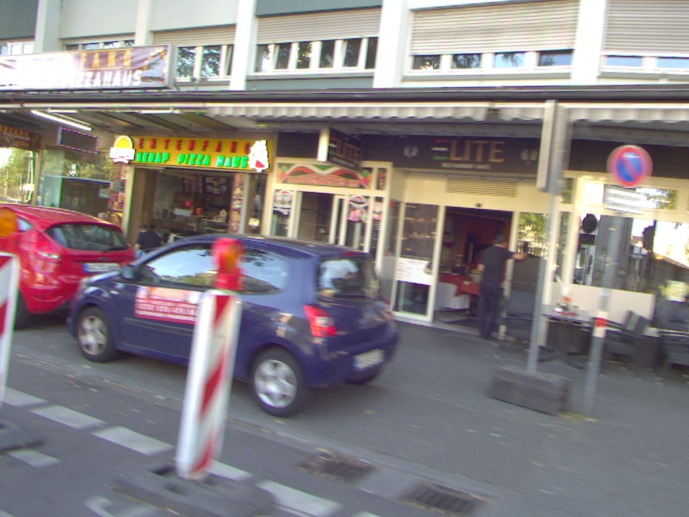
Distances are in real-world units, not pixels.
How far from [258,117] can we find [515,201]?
4.78 meters

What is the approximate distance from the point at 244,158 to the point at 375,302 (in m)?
8.03

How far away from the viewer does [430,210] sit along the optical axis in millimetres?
11532

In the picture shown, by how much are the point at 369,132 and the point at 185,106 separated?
3416 millimetres

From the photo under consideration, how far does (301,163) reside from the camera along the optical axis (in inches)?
483

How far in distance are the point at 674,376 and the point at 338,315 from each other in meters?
6.38

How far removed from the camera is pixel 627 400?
699 centimetres

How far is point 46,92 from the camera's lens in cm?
1365

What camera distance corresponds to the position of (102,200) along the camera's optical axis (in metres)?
18.0

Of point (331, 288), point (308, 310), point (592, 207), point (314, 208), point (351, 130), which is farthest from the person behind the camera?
point (314, 208)

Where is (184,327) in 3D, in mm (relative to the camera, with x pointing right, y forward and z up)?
(-1486, 5634, -621)

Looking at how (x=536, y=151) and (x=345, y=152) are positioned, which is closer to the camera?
(x=536, y=151)

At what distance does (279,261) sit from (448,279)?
8.85 meters

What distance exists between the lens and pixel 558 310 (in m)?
8.84

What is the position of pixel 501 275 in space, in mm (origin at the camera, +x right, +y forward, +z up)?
(2656, 9742, -274)

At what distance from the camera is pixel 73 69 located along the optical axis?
512 inches

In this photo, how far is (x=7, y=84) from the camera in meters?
14.2

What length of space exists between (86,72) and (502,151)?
8.80m

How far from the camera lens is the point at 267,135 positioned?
12.8 metres

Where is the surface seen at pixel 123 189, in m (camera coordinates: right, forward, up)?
(-5.47, 15.14, 1.66)

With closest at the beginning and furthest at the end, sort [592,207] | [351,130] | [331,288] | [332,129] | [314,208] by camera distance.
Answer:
1. [331,288]
2. [592,207]
3. [332,129]
4. [351,130]
5. [314,208]

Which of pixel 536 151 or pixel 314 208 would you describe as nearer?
pixel 536 151
